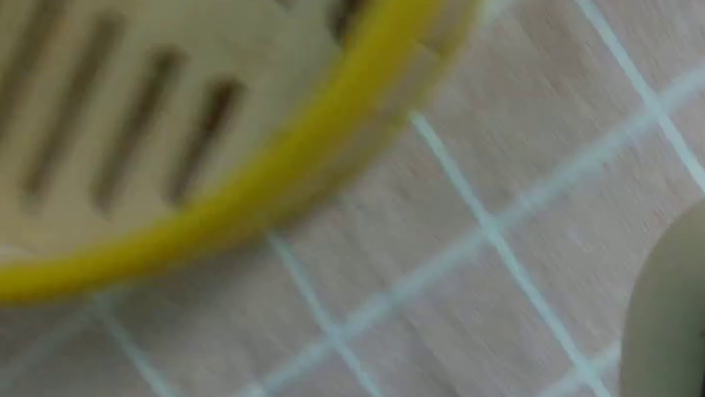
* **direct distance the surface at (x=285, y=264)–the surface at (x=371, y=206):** 2.5 cm
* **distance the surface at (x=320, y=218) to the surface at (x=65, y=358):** 7.3 cm
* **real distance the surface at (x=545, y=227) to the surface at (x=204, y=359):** 8.8 cm
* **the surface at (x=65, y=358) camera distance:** 23.2 cm
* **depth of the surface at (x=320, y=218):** 21.5 cm
